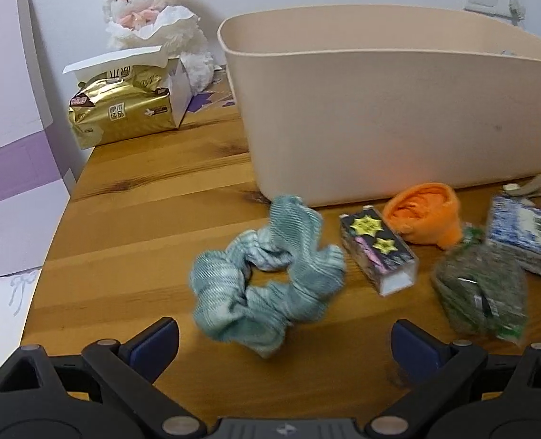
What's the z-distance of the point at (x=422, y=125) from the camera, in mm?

197 millimeters

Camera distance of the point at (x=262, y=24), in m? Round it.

0.32 meters

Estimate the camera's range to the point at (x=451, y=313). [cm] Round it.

17 centimeters

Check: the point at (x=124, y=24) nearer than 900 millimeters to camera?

yes

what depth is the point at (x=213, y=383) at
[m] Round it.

0.17 meters

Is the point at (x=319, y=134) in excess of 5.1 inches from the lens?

yes

